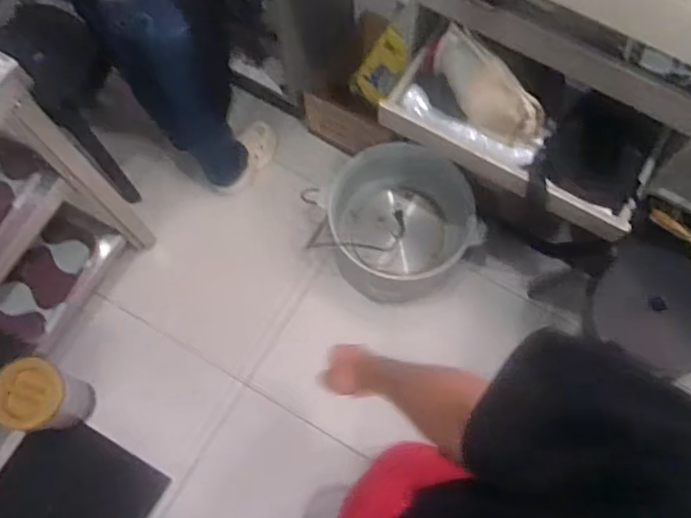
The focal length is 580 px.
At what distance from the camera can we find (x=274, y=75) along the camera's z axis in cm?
178.3

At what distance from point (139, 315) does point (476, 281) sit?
95.0 cm

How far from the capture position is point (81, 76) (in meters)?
1.50

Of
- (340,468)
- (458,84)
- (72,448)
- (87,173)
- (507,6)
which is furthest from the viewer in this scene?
(72,448)

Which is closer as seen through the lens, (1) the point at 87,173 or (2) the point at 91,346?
(1) the point at 87,173

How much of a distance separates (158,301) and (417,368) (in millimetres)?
1185

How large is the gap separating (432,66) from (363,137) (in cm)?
41.7

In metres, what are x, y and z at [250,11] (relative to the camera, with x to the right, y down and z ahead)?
(-0.225, -0.584, 1.428)

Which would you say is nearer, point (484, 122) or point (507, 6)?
point (507, 6)

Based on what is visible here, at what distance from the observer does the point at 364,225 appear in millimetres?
1625

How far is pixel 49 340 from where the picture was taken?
1.46m

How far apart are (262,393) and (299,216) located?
0.53 m

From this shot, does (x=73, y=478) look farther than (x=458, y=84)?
Yes

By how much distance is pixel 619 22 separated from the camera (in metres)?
0.99

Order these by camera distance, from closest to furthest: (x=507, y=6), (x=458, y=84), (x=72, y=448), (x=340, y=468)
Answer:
(x=507, y=6) < (x=458, y=84) < (x=340, y=468) < (x=72, y=448)

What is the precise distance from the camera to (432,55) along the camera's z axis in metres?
1.22

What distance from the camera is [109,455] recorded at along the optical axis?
179.5 centimetres

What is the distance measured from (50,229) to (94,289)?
21.2 centimetres

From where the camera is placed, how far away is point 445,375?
23.83 inches

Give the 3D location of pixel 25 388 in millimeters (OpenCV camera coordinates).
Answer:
(-745, 305, 1358)

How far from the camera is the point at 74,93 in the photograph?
1499mm

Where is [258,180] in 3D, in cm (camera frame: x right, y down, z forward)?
(-25.8, -22.9, 175.8)

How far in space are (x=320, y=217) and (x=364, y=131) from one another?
295 millimetres
